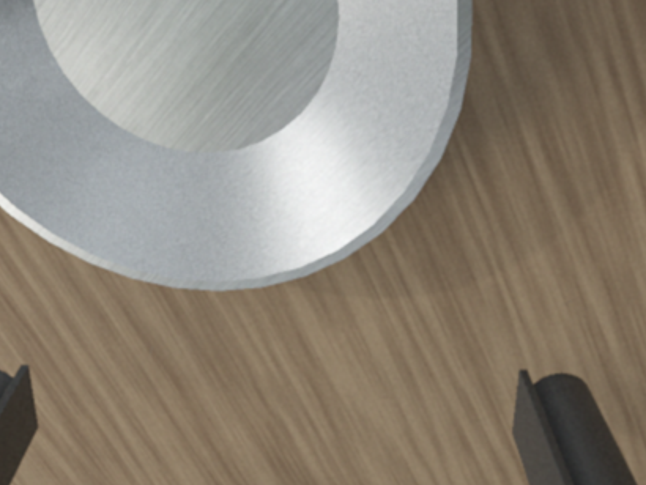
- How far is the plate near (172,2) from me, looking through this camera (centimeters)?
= 19.7
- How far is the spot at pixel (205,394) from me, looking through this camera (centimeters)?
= 27.6
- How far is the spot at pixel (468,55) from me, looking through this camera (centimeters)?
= 16.9
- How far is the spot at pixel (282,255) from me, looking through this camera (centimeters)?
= 21.1
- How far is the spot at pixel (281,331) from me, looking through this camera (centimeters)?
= 25.4
